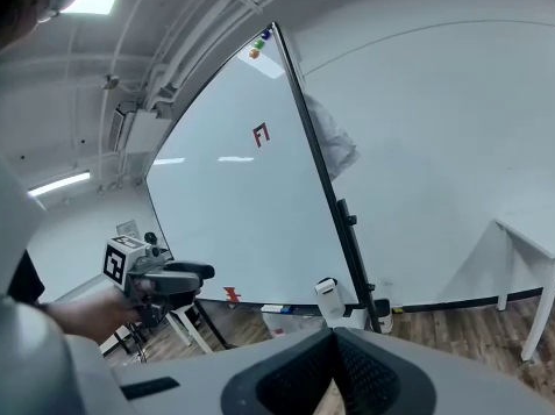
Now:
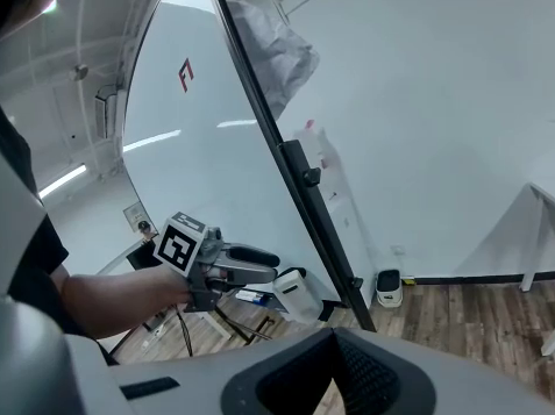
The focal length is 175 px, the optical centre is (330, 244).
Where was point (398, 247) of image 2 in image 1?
[387, 278]
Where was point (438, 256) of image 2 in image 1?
[421, 285]
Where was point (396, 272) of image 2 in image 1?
[386, 301]
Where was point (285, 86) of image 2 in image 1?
[338, 166]
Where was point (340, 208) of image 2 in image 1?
hidden
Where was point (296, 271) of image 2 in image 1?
[331, 279]
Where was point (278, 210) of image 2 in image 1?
[324, 239]
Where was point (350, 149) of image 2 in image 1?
[349, 196]
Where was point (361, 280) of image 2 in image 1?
[374, 286]
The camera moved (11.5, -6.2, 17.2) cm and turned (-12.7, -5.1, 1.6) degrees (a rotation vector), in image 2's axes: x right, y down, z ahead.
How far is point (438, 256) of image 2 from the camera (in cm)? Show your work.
In image 1: (421, 285)
Lens distortion: too large to triangulate
Estimated depth ≈ 114.4 cm
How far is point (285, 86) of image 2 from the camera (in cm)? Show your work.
In image 1: (338, 166)
Lens distortion: too large to triangulate
Estimated depth ≈ 20.2 cm
